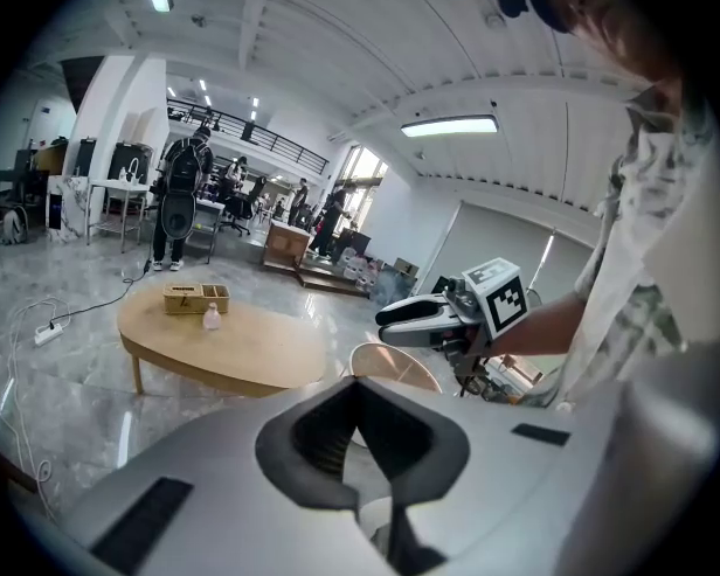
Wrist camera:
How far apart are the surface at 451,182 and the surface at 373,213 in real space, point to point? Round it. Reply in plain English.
The distance is about 221 cm.
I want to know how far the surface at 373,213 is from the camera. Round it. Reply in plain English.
Somewhere near 472 cm.
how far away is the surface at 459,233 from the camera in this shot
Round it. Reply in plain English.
321 cm or so.
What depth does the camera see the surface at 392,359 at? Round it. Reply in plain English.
The camera is 128 cm from the surface at 392,359.
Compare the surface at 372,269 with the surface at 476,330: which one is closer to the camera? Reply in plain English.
the surface at 476,330
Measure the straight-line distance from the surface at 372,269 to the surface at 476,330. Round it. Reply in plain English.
That's roughly 365 cm.
